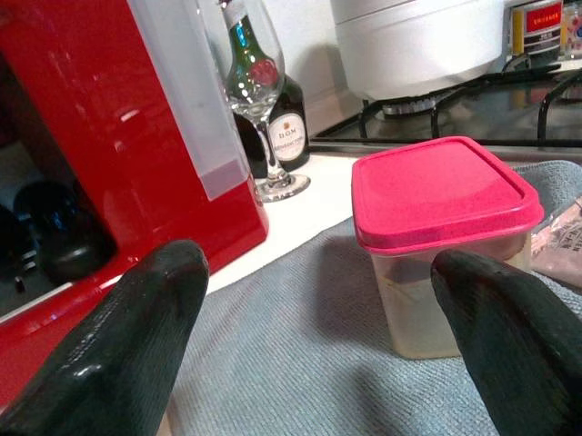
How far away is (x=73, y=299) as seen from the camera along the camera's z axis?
0.728 ft

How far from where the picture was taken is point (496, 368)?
0.07 metres

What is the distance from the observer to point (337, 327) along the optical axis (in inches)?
7.00

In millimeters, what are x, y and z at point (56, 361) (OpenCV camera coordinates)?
(-37, 22, 56)

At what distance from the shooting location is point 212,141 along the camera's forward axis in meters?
0.26

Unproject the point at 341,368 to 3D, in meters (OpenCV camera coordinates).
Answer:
(0.020, 0.063, 0.156)

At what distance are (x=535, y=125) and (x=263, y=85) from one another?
0.26m

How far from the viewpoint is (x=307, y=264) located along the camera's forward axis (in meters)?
0.24

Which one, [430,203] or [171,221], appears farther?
[171,221]

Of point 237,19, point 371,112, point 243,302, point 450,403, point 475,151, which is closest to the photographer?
point 450,403

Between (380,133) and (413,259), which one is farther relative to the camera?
(380,133)

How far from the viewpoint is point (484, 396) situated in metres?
0.08

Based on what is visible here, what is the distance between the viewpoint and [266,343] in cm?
18.4

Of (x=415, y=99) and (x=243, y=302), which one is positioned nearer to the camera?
(x=243, y=302)

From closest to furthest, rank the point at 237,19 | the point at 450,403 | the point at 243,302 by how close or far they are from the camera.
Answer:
the point at 450,403 < the point at 243,302 < the point at 237,19

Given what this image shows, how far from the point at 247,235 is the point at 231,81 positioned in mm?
184

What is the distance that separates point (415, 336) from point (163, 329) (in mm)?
108

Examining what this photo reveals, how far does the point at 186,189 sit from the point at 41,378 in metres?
0.21

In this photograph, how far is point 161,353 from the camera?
0.234 feet

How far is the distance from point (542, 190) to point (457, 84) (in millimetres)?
249

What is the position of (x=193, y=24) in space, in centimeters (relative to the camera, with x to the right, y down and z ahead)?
(-6.9, -13.3, 24.7)

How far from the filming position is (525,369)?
0.07 m

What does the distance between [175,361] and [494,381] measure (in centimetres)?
6.6
